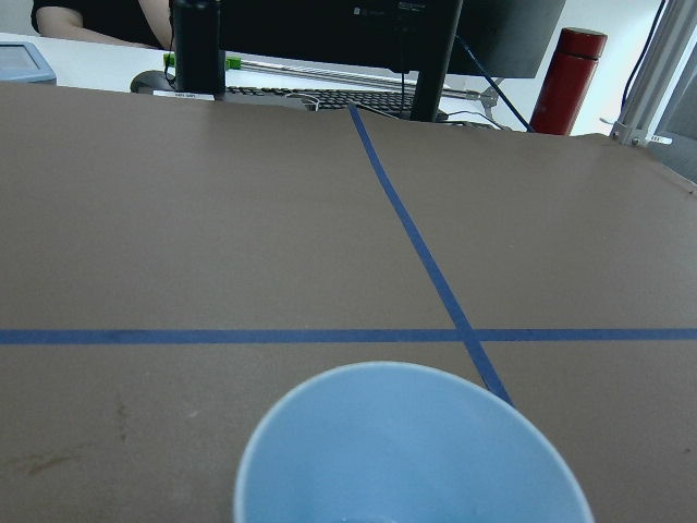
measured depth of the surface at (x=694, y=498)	218 millimetres
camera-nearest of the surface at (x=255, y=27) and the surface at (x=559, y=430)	The surface at (x=559, y=430)
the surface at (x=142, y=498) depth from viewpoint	182 millimetres
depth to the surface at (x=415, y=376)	137 millimetres
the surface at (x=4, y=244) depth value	295 millimetres
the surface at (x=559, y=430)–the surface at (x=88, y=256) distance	274 millimetres
